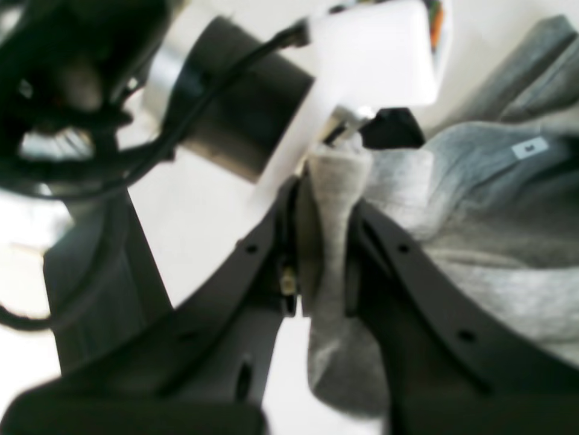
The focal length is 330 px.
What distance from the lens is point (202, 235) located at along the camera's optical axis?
293 millimetres

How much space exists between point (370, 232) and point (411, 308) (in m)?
0.030

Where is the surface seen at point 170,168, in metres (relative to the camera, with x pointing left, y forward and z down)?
(0.112, 0.332, -0.047)

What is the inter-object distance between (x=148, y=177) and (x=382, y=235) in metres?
0.305

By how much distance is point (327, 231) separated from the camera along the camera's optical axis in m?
0.100

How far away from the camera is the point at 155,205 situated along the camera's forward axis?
1.069ft

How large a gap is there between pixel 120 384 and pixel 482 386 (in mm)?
52

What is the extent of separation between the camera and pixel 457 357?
0.162 feet

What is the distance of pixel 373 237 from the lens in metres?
0.088

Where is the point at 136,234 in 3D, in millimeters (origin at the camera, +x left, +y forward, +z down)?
(142, 328, 16)

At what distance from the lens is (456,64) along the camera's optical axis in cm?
23.3

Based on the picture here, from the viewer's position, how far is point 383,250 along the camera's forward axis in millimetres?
81

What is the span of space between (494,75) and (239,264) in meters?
0.231

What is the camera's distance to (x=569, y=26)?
0.200 metres

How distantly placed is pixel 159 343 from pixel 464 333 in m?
0.053

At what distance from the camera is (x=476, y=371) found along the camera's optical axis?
0.046m

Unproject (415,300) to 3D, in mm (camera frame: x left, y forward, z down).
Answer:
(-25, 62, 16)

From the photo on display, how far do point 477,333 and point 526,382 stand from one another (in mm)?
11
